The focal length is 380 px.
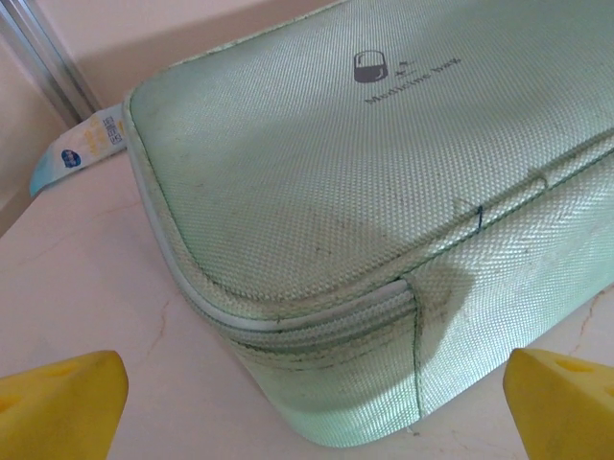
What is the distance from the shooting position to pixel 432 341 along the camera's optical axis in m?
0.110

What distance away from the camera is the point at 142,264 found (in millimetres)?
248

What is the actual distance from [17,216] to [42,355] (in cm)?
19.2

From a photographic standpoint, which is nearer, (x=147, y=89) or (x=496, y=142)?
(x=496, y=142)

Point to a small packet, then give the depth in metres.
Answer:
[77, 153], 0.370 metres

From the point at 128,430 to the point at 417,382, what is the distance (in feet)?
0.437

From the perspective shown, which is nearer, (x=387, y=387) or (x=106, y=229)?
(x=387, y=387)

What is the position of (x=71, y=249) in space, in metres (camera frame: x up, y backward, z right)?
(-0.015, -0.276, -0.174)

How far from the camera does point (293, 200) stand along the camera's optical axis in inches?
4.69

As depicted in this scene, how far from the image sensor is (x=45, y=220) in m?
0.312

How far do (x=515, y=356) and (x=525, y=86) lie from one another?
108mm

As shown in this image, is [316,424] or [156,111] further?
[156,111]

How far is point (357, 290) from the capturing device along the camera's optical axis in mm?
92

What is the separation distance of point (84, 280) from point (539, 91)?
0.894 feet

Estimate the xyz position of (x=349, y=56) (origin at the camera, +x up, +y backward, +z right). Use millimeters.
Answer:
(95, -205, 23)

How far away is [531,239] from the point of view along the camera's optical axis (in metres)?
0.106

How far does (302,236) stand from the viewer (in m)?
0.107

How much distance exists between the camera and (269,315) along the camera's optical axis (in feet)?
0.302
